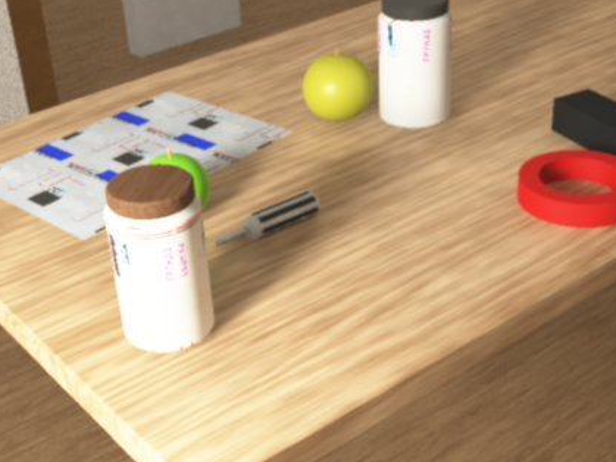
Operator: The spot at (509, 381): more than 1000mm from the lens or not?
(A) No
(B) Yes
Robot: (B)
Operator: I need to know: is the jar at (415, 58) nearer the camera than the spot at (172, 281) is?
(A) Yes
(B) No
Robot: (B)
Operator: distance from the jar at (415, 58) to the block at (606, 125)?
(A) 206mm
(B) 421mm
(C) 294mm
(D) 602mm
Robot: (A)
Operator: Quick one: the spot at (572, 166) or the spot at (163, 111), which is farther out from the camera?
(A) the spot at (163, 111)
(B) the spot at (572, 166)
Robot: (A)
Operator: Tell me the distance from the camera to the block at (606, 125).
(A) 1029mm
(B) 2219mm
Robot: (A)
